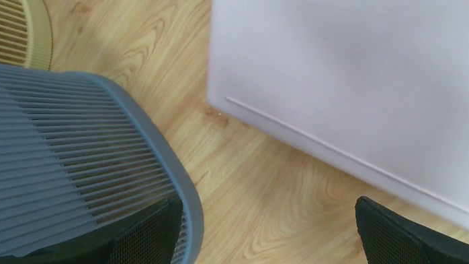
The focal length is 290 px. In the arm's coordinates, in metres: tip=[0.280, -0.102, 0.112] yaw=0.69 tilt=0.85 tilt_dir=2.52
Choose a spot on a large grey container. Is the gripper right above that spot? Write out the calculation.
Large grey container: pixel (80, 164)
Going straight down, the gripper lands at: (303, 179)
Error right in the image ≈ -0.136 m
Error up in the image ≈ 0.013 m
Image right, in the arm's axes = (cos(yaw), sin(yaw)) = (cos(0.69), sin(0.69)) = (0.771, 0.637)
Image up, in the arm's axes = (-sin(yaw), cos(yaw)) = (-0.637, 0.771)
Move = error right × image right + error up × image up = -0.136 × (0.771, 0.637) + 0.013 × (-0.637, 0.771) = (-0.113, -0.077) m
New position = tip + move = (0.280, -0.102) + (-0.113, -0.077) = (0.167, -0.179) m
Distance to move = √((-0.113)² + (-0.077)²) = 0.137 m
Lined up (within 0.02 m)? 0.137 ≥ 0.02, so no
